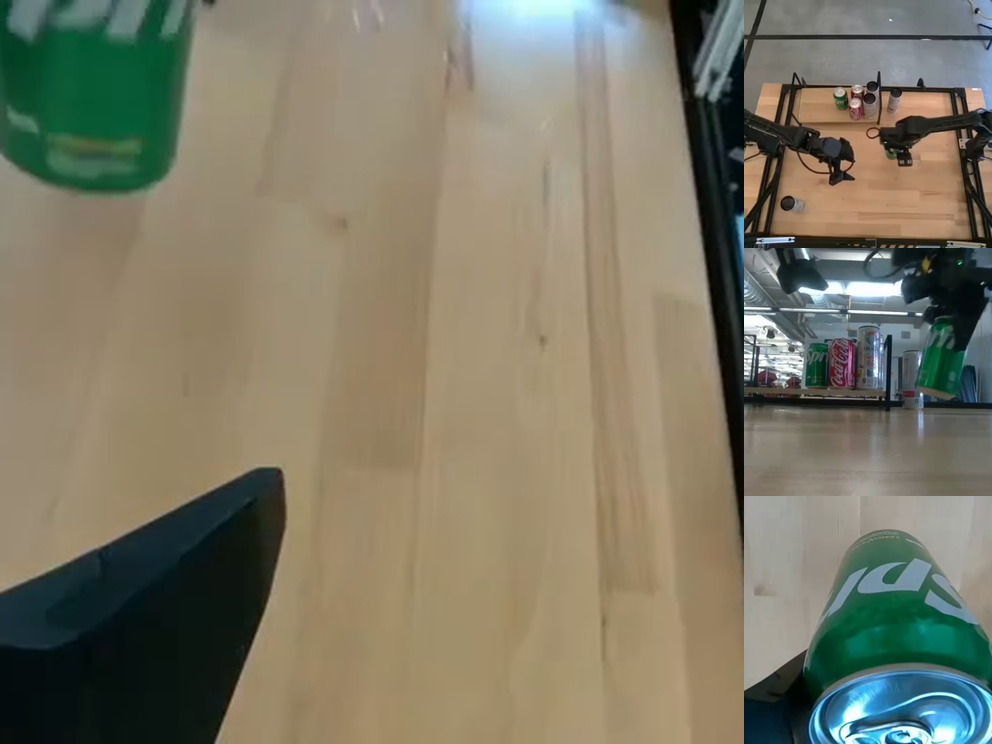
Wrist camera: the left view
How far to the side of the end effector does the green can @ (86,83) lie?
Left by 5.2 in
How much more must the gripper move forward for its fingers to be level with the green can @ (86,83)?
Approx. 5.7 in
